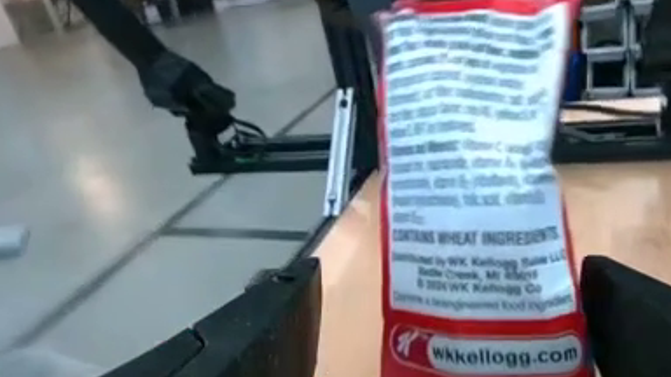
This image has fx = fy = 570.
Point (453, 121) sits 9.2 cm from the camera.
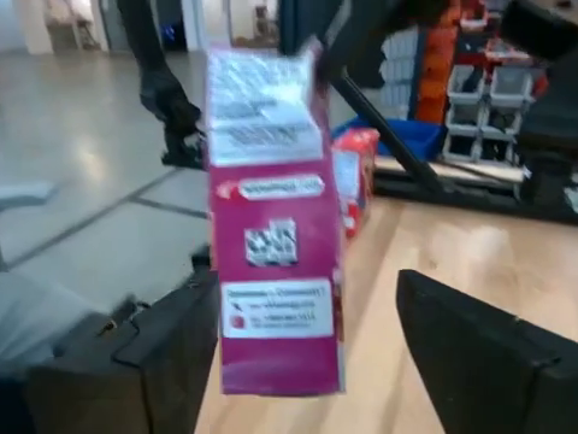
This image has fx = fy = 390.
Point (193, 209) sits 231.9 cm from the camera.
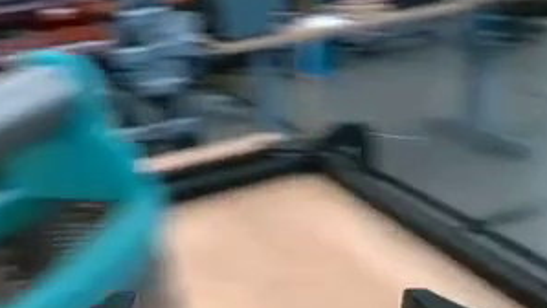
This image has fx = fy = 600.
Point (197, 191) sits 69.3 cm from the camera.
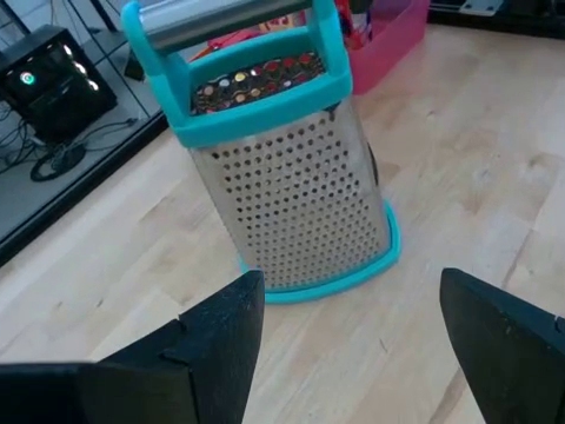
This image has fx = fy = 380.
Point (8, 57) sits 211.3 cm from the camera.
